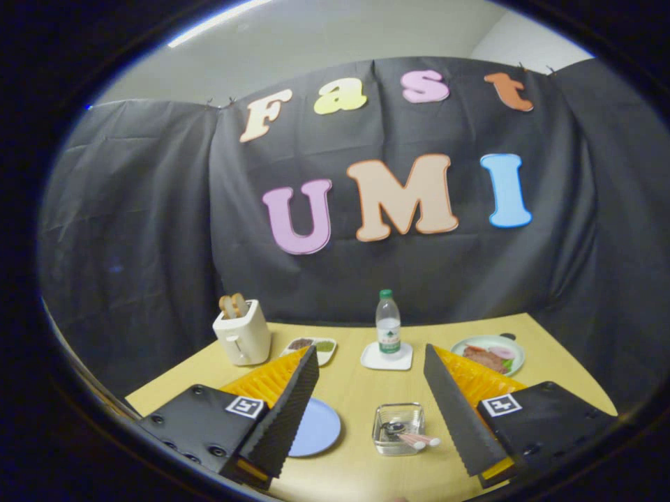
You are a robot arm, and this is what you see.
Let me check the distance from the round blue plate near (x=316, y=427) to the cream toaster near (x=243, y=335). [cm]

35.3

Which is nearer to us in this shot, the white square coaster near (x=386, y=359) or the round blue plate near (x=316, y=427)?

round blue plate

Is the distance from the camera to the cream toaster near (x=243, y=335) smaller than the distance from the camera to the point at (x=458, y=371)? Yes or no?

No

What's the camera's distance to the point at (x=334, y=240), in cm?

84.6

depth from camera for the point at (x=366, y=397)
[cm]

41.5

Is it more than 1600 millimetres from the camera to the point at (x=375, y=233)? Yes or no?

No

